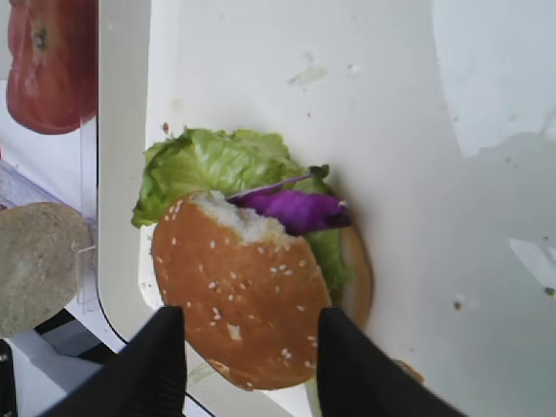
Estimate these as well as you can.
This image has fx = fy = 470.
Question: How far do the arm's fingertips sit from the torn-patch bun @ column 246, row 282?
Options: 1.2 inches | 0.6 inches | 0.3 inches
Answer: 1.2 inches

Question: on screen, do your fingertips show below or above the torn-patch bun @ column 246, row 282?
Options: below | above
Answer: below

